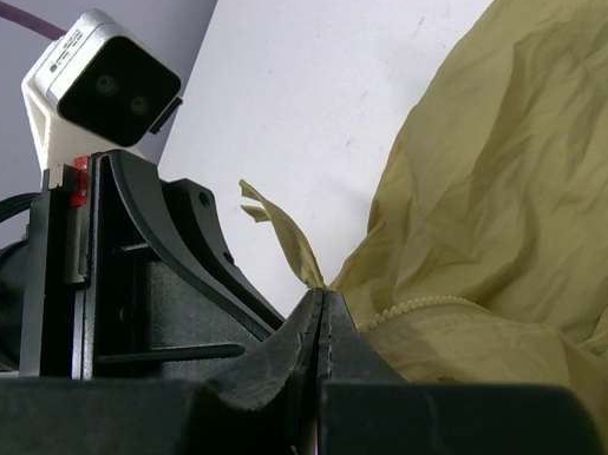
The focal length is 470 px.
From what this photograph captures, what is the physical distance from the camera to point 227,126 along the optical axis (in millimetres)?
513

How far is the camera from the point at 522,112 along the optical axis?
0.235 metres

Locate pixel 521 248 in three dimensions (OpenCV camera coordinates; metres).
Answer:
(0.112, 0.011, 0.232)

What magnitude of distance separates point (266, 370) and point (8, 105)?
0.576 meters

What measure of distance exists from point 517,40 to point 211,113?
0.375 metres

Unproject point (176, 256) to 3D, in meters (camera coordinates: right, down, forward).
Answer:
(-0.042, 0.010, 0.159)

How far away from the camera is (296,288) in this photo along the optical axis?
0.404 meters

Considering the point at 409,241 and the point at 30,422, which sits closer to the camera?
the point at 30,422

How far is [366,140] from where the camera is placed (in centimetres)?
36.9

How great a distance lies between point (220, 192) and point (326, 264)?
0.177m

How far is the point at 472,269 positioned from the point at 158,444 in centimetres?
22.6

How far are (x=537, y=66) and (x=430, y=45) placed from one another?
123mm

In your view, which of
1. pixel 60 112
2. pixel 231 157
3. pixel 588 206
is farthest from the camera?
pixel 231 157

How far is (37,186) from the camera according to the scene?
593 mm

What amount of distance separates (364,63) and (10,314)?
307 mm

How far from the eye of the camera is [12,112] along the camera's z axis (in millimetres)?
544

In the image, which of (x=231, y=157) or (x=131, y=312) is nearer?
(x=131, y=312)

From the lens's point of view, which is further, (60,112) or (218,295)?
(60,112)

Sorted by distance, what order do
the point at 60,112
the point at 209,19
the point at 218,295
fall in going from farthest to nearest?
the point at 209,19
the point at 60,112
the point at 218,295

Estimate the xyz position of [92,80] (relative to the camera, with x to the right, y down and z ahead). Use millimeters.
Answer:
(-82, -57, 189)

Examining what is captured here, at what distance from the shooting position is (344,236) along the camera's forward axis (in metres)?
0.373

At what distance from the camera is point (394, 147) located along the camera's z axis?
33.1cm

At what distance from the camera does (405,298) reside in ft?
0.812
